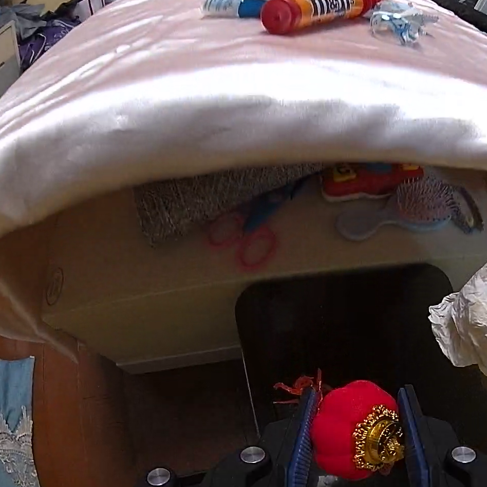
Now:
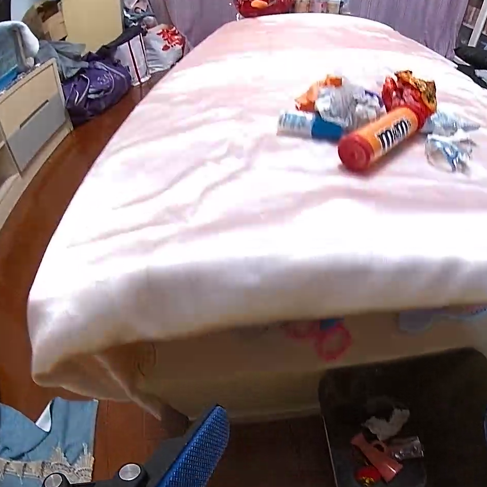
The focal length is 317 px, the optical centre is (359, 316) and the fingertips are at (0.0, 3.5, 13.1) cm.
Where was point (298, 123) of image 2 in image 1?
[224, 4]
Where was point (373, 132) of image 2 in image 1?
out of view
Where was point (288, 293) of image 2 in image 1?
[159, 135]
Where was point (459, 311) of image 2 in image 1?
[411, 215]
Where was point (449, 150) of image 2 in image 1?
[398, 22]
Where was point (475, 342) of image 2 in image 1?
[431, 258]
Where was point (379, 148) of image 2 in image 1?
[310, 12]
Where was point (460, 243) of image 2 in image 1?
[400, 95]
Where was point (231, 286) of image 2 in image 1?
[96, 135]
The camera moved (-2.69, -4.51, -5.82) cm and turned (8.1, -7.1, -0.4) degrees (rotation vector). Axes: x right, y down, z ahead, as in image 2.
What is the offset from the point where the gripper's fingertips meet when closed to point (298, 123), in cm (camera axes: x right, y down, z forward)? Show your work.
Same point in image 1: (224, 4)
Lens distortion: too large to triangulate
Estimated depth ~ 22.4 cm
Right of the camera ~ -5.1 cm
Down from the camera ~ -16.0 cm
Offset = (right, down, depth) - fingertips = (-5.1, -16.0, 22.4) - (0.0, 3.5, 13.1) = (-5.1, -19.5, 9.3) cm
If I closed now, would that point be between the fingertips? no
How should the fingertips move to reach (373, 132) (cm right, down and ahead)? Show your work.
Same point in image 1: out of view, so can't triangulate
Estimated depth ~ 20.3 cm
Right of the camera ~ 1.0 cm
Down from the camera ~ -13.4 cm
Offset = (right, down, depth) - fingertips = (1.0, -13.4, 20.3) - (0.0, 3.5, 13.1) = (1.0, -16.9, 7.2) cm
If I closed now, would that point be between the fingertips? no
